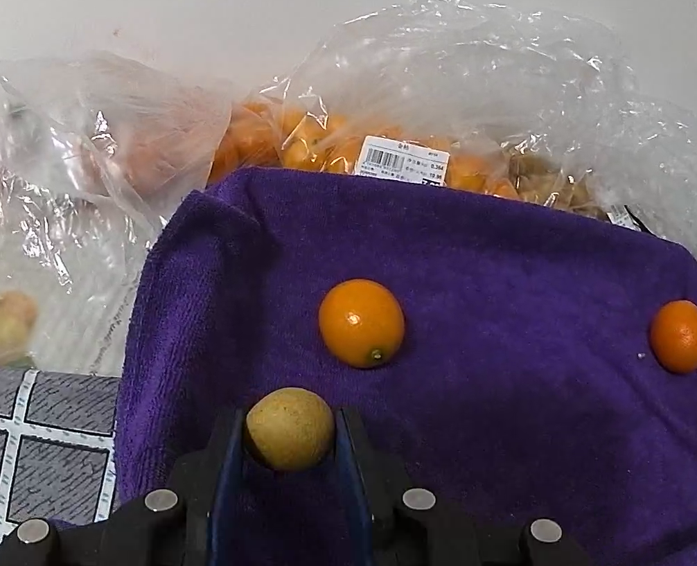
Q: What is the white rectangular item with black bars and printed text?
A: A barcode label
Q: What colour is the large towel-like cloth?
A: The cloth is purple.
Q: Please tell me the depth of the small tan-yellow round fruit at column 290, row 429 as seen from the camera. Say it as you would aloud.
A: Four inches.
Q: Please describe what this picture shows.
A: A gripper holds a small tan, round fruit above a purple cloth on which two orange fruits rest, with clear plastic bags of produce behind it.
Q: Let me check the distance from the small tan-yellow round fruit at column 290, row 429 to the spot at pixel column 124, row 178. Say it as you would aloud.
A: Six inches.
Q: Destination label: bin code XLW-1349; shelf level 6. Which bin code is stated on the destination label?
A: The stated bin code is XLW-1349.
